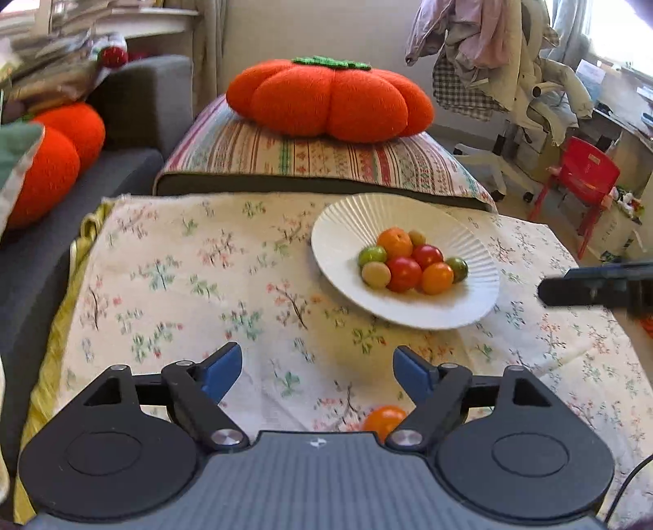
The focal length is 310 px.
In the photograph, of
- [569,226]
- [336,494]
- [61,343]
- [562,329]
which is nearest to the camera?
[336,494]

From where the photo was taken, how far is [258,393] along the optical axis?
22.4 cm

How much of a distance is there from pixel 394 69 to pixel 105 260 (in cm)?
198.5

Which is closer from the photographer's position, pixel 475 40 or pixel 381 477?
pixel 381 477

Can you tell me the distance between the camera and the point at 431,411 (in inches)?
2.73

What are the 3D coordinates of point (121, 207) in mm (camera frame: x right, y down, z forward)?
(-249, -90, 321)

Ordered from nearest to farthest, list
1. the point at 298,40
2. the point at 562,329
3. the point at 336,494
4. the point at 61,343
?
the point at 336,494
the point at 61,343
the point at 562,329
the point at 298,40

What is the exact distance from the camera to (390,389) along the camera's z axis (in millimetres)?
240

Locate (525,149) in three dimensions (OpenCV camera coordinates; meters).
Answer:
(1.482, -0.922, 1.642)

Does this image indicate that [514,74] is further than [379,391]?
Yes

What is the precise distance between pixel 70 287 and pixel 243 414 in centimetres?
23.1

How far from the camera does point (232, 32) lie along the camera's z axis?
1361mm

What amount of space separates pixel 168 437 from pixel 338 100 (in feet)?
1.412

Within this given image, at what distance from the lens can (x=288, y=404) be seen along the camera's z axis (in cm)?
22.1

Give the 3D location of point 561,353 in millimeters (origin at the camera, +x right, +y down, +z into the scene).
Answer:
(304, 93, 279)

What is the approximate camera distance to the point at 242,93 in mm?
411

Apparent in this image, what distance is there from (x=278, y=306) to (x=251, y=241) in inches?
3.97

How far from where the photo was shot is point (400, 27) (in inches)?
53.45

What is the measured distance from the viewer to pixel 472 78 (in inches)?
33.68

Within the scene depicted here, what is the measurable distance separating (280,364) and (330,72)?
0.418 metres

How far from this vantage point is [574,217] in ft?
4.164

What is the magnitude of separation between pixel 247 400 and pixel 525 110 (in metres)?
1.392

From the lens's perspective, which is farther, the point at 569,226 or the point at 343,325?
the point at 569,226
